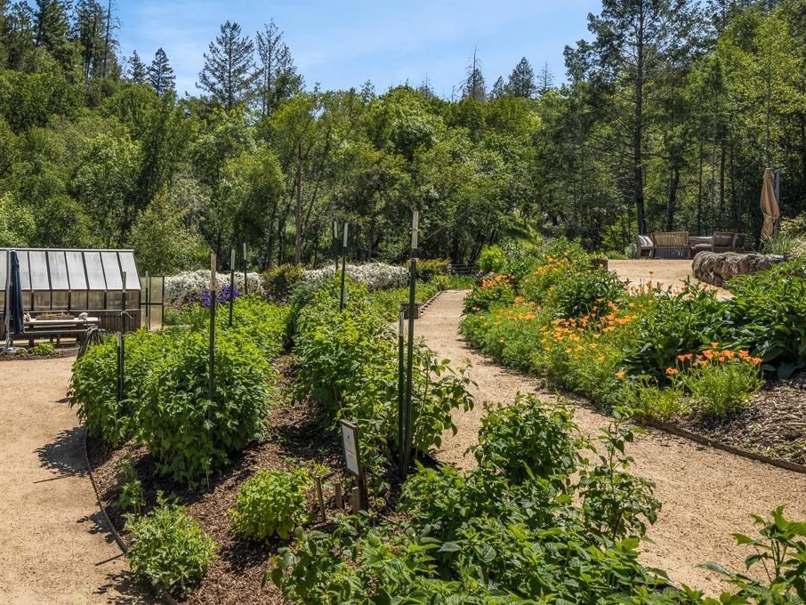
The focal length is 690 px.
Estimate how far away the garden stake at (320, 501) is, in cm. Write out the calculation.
Edges: (317, 475), (323, 521)
True size ≈ 32.5 cm
Size in pixels = √((323 - 317)² + (521 - 475)²) = 46 px
Depth = focal length · true size / size in pixels = 690 · 32.5 / 46 = 487.5 cm
